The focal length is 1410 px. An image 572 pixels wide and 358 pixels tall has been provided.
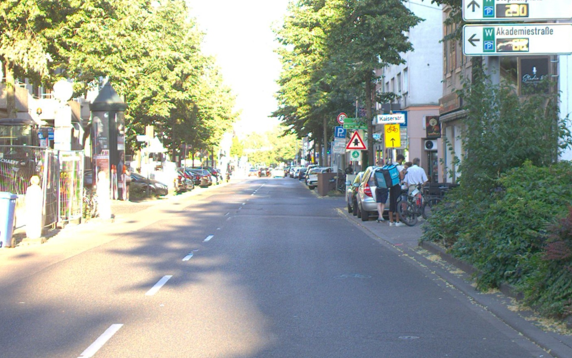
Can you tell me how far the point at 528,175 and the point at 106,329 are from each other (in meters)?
7.12

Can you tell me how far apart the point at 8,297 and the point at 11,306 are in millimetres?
1120

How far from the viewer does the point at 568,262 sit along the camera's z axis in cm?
1399

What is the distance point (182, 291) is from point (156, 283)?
1.21 metres

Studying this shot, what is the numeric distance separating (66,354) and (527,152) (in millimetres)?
10251

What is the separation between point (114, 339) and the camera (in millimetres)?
12341

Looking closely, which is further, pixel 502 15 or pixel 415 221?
pixel 415 221

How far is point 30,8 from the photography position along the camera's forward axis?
39.4 meters

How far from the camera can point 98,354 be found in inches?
440

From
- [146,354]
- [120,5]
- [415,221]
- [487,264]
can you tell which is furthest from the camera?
[120,5]

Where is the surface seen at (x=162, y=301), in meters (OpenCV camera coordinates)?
(-1.36, 1.35, 15.67)

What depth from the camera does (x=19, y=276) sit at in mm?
19815

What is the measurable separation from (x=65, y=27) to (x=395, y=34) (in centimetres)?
1258

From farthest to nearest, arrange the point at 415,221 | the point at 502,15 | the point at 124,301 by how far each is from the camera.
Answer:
the point at 415,221, the point at 502,15, the point at 124,301

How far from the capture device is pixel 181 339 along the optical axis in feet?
40.0

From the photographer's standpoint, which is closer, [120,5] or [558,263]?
[558,263]

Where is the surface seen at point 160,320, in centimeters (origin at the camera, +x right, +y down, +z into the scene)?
(-122, 137, 1377)

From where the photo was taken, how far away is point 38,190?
34.0 m

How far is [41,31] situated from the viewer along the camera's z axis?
133ft

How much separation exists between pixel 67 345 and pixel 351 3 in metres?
38.1

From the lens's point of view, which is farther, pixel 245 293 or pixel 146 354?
pixel 245 293

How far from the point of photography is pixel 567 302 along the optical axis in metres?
13.6

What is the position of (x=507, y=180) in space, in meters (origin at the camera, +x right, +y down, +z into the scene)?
(3.19, 0.02, 20.31)
